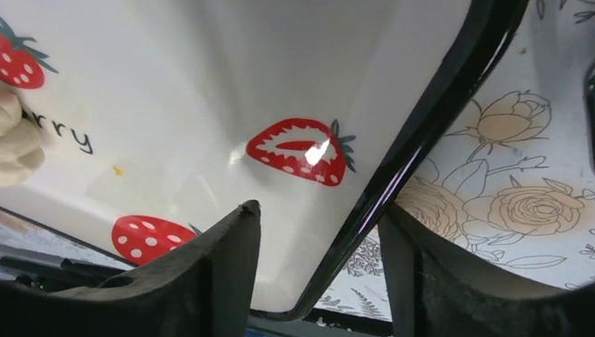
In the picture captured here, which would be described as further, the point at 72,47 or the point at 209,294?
the point at 72,47

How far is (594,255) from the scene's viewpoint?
0.13 meters

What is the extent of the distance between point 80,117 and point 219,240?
10.6cm

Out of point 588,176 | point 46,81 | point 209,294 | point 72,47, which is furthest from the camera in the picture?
point 46,81

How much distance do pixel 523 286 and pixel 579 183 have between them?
59 millimetres

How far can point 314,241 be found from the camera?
0.591 feet

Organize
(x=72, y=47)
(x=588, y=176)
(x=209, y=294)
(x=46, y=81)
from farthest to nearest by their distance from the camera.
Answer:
(x=46, y=81) > (x=72, y=47) > (x=588, y=176) > (x=209, y=294)

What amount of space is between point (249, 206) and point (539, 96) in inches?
3.67

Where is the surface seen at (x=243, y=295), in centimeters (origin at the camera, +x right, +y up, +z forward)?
(-1.5, -3.6, 11.5)

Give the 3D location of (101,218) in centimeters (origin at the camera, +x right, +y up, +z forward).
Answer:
(-12.1, -3.1, 25.3)

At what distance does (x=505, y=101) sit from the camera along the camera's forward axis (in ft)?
0.32

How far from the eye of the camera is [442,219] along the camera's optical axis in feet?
0.46

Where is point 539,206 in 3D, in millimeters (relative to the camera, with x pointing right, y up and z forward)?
(76, -12, 119)

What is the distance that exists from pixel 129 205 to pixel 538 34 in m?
0.21

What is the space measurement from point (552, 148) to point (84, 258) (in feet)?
1.21

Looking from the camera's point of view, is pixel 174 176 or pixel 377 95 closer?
pixel 377 95

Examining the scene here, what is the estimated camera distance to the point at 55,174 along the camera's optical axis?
0.23 meters

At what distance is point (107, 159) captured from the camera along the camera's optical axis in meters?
0.19

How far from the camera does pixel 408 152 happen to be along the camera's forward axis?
118mm

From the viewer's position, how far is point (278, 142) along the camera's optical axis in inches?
5.39

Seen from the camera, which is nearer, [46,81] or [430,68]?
[430,68]

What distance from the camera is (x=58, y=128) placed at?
0.18m

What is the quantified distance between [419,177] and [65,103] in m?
0.14
